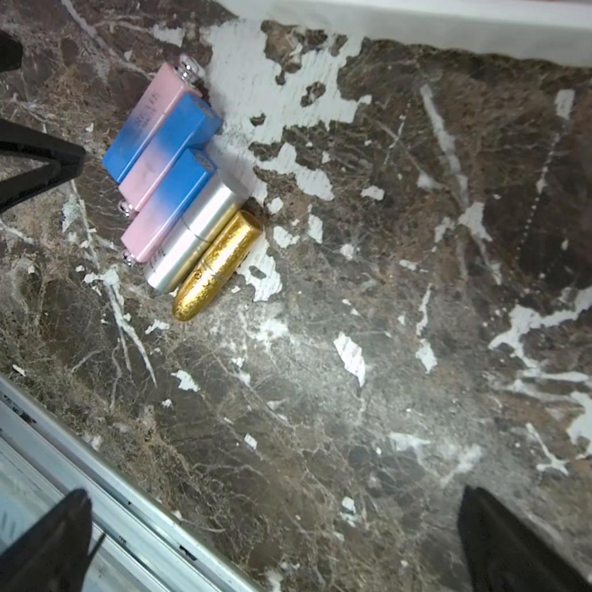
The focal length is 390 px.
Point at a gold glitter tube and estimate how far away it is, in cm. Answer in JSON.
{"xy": [227, 253], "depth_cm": 21.1}
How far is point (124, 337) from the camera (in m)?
0.27
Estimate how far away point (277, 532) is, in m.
0.24
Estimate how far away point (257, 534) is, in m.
0.24
